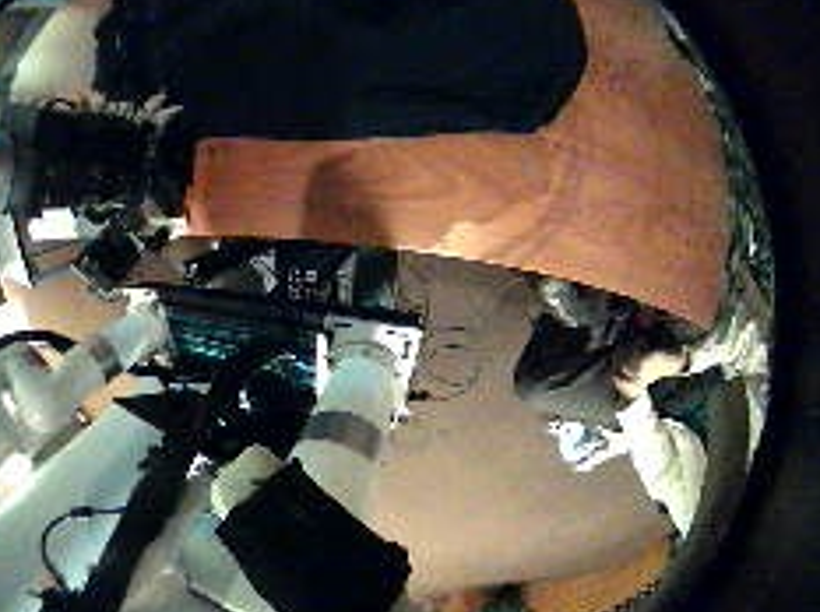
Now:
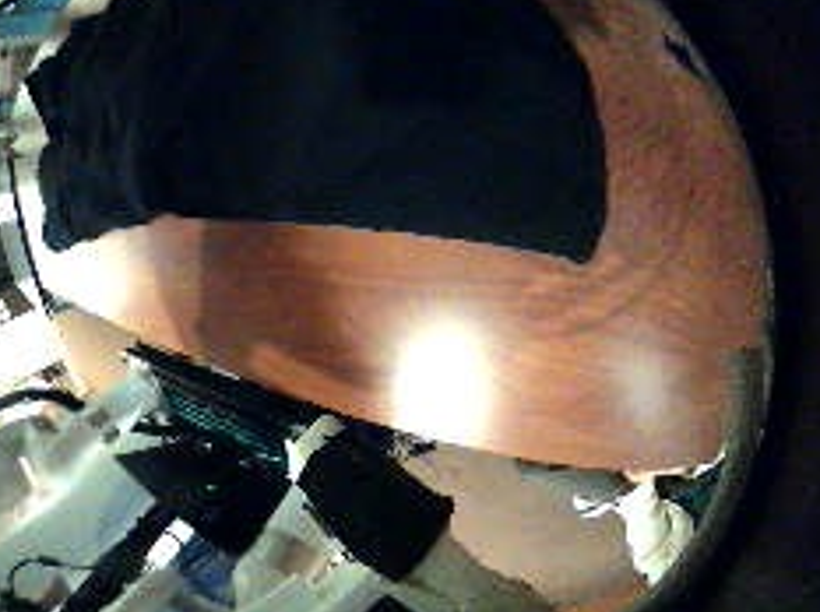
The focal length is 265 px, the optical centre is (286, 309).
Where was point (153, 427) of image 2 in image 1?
[154, 369]
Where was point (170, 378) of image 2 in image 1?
[181, 301]
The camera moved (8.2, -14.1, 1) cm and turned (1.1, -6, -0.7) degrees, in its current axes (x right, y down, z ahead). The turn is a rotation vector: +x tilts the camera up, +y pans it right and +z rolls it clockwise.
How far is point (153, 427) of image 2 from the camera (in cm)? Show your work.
Match in image 1: (154, 369)
Lens distortion: too large to triangulate
Estimated depth ~ 57.2 cm
